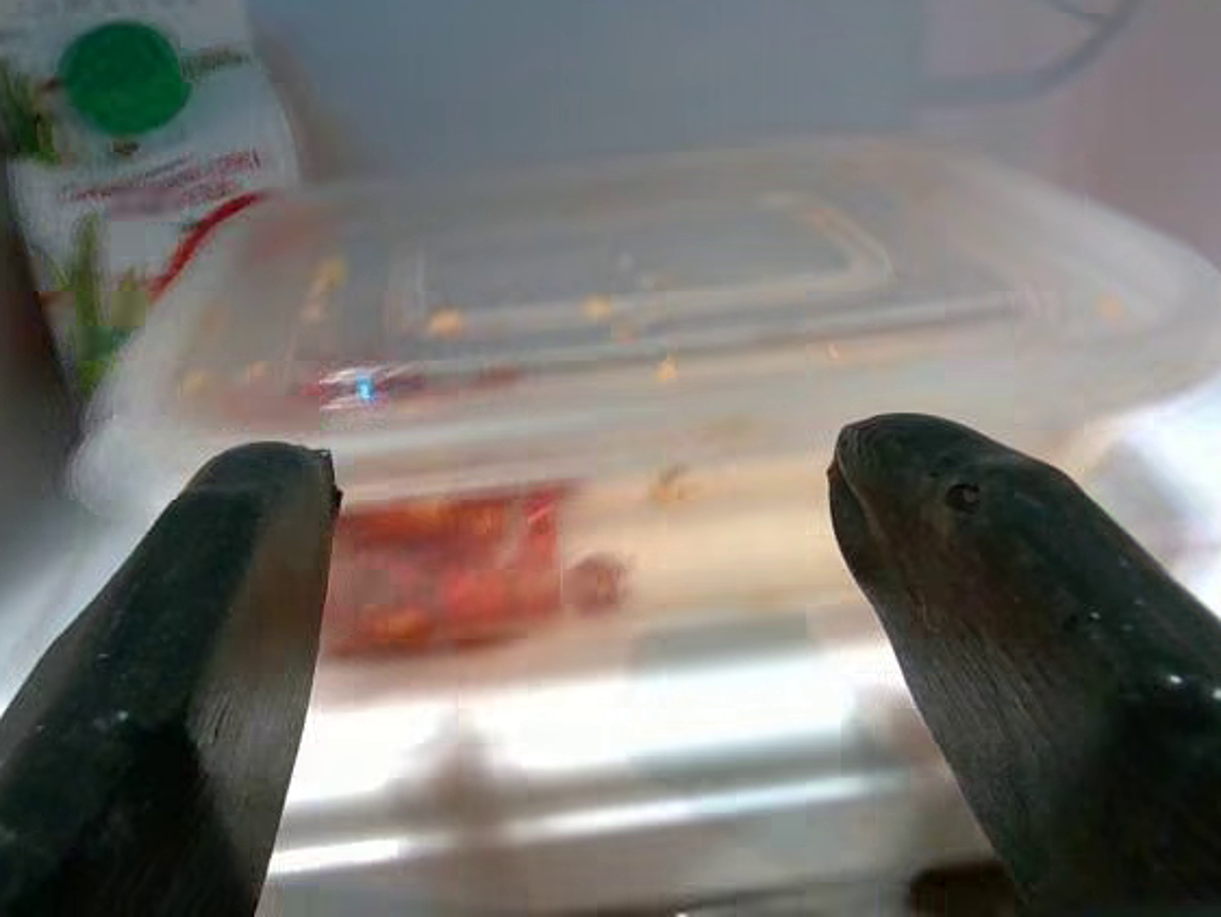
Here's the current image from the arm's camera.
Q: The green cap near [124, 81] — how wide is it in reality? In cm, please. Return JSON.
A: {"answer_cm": 3}
